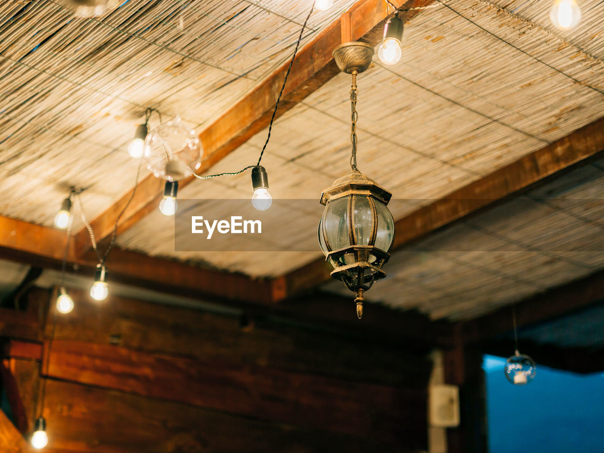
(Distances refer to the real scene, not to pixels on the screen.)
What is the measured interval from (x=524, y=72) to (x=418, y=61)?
0.71 meters

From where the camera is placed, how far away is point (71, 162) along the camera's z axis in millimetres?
5140

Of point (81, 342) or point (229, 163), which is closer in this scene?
point (229, 163)

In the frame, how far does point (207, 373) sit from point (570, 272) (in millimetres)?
3840

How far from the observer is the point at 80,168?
5.22 meters

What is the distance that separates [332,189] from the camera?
320cm

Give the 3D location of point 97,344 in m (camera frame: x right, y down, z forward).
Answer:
(-1.89, 1.09, 6.60)

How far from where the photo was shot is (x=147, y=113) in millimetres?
4663

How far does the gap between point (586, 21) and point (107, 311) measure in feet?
15.8

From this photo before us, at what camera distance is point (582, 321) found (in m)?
8.67

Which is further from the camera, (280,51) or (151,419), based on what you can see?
(151,419)

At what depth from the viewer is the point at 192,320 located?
24.0ft

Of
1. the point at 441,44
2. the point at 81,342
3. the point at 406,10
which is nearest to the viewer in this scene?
the point at 406,10

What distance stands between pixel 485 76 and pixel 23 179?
3.35 m

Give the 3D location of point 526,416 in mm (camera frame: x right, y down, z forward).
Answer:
(5644, 4783, 18261)

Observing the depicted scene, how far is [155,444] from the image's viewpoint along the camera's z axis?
663 cm

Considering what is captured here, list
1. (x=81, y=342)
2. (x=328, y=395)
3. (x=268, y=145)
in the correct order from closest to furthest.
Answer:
(x=268, y=145) → (x=81, y=342) → (x=328, y=395)

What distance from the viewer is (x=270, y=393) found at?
745 centimetres

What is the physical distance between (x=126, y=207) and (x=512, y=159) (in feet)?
9.73

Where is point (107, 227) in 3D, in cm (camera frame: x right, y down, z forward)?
(-156, 1, 572)

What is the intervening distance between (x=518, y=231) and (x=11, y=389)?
4635 mm

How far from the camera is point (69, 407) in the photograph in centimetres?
624

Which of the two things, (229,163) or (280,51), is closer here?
(280,51)
